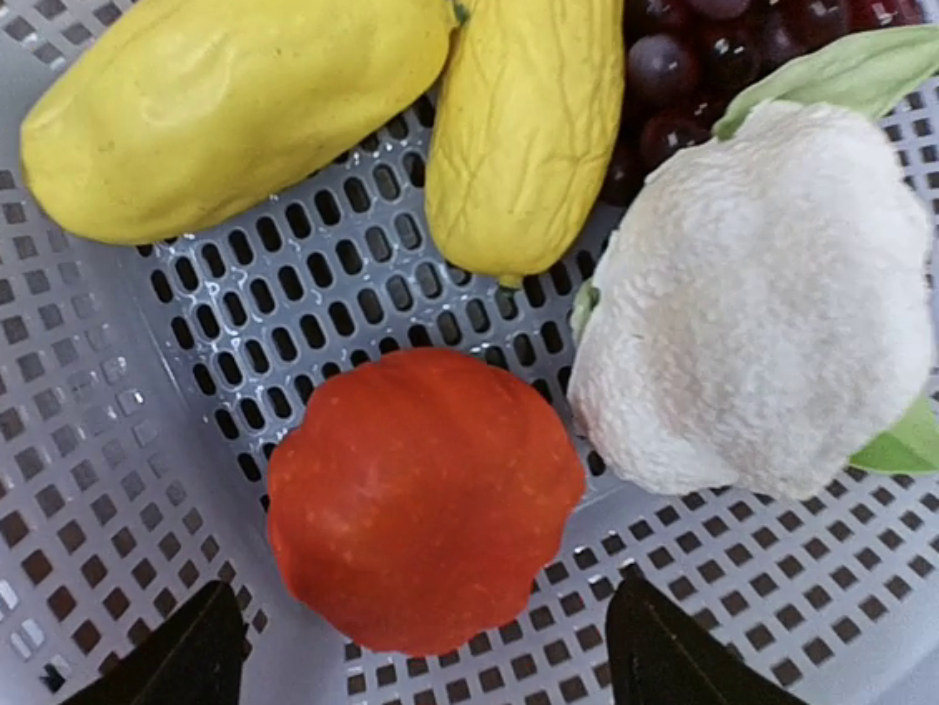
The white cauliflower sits 83mm from the gripper's fingertips.
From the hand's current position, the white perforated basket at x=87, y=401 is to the left.
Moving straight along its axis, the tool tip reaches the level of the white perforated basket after 50mm.
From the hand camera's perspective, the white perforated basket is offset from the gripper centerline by 12mm up.
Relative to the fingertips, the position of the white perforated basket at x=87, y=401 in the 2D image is higher.
